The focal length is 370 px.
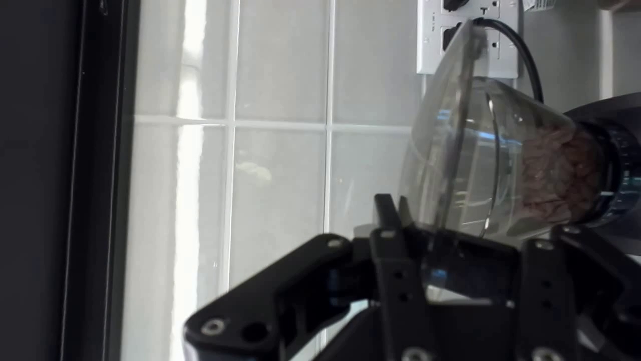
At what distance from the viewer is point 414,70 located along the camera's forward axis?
0.401m

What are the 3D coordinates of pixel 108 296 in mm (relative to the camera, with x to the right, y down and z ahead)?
(-203, 108, 348)

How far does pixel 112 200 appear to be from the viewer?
350mm

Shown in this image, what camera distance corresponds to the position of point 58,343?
1.083 feet

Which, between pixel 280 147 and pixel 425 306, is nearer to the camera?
pixel 425 306

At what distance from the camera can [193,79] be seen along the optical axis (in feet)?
1.256

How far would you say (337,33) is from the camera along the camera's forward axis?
1.303ft

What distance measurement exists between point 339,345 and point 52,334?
0.354 m

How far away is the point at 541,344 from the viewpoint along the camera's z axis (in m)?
0.072

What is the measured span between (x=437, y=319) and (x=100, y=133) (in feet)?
1.185

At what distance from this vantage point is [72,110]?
0.335 m

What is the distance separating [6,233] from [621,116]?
0.458 metres

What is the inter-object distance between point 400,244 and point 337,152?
27.7cm

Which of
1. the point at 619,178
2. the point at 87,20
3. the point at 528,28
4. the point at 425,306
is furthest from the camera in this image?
the point at 528,28

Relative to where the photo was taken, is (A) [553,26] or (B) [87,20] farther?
(A) [553,26]

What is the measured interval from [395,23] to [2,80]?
358mm

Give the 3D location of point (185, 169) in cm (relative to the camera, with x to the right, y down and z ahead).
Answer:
(-14.2, -1.3, 37.9)

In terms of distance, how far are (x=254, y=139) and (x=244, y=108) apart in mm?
35

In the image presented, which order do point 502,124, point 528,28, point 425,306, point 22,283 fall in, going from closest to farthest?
1. point 425,306
2. point 502,124
3. point 22,283
4. point 528,28

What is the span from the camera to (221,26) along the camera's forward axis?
1.273 feet

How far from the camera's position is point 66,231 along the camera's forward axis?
0.333m

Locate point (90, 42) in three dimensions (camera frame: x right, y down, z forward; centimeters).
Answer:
(-22.0, -13.2, 34.8)

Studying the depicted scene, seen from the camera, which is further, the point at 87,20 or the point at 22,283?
the point at 87,20
